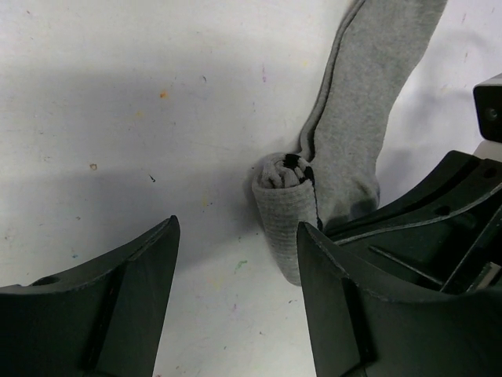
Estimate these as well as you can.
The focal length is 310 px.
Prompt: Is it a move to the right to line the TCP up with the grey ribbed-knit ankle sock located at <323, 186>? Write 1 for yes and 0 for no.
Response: 1

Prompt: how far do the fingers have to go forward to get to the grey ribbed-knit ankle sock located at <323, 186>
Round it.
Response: 5 centimeters

